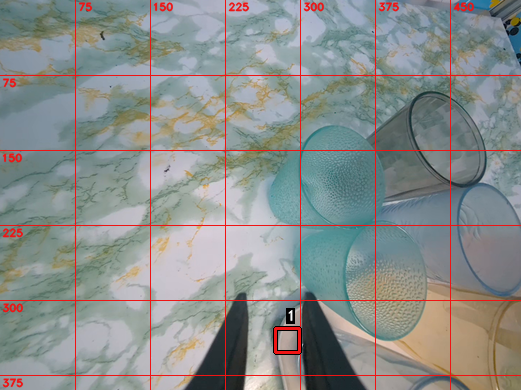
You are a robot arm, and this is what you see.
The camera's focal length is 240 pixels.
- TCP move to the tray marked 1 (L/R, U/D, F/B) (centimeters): right: 2 / down: 18 / forward: 9
